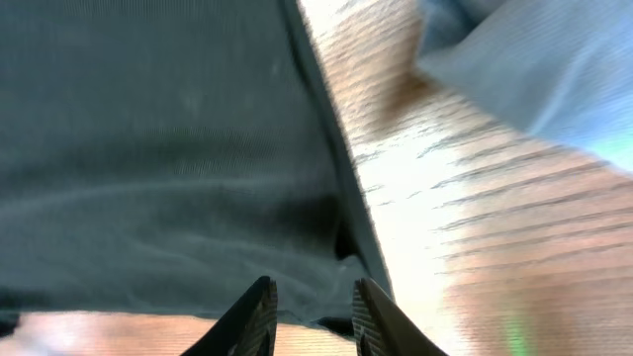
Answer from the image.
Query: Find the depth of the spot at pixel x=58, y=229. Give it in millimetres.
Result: Roughly 207 millimetres.
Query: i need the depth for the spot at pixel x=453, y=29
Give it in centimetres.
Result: It's about 8.3 centimetres away.
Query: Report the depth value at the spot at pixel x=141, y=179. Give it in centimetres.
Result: Approximately 15.6 centimetres.
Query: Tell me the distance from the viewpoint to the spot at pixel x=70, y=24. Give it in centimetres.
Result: The depth is 11.4 centimetres.
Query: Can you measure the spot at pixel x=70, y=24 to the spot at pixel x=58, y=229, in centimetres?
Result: Somewhere around 15.1 centimetres.
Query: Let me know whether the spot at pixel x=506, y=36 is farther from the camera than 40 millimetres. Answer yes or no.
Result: yes
